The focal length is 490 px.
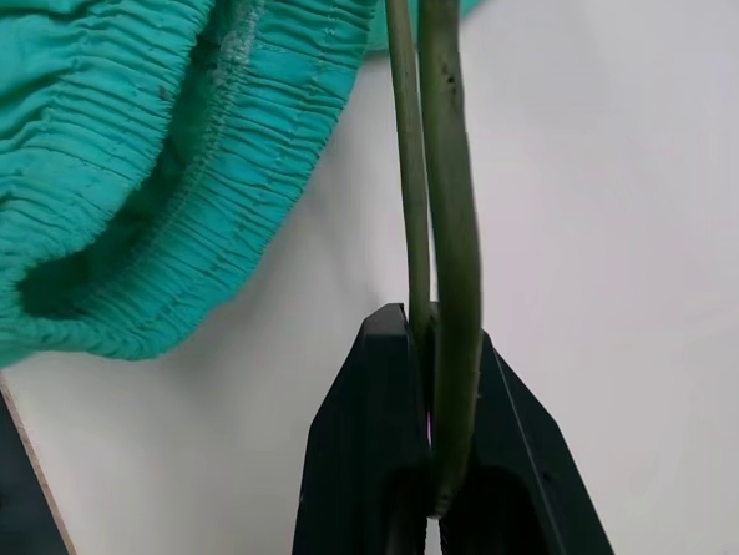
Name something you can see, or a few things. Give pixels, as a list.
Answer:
- wire (436, 160)

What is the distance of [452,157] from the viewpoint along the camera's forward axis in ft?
0.181

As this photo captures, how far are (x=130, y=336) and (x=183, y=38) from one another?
0.057 metres

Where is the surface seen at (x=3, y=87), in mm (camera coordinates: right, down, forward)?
(-62, -32, 80)

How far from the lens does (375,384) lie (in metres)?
0.066

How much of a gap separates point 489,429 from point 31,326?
0.072 m

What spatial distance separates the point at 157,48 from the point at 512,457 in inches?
3.41

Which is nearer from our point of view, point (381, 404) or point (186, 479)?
point (381, 404)

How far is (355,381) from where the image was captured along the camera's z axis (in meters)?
0.067

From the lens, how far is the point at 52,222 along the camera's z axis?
7.9cm

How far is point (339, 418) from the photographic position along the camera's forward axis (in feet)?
0.209

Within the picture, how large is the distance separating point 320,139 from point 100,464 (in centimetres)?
8.8

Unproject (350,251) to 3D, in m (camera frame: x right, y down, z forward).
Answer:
(-0.005, -0.007, 0.130)

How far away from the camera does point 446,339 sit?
0.202 feet

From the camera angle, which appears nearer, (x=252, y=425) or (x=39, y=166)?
(x=39, y=166)

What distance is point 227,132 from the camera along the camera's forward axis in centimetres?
9.8

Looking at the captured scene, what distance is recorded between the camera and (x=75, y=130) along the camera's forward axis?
0.269 ft
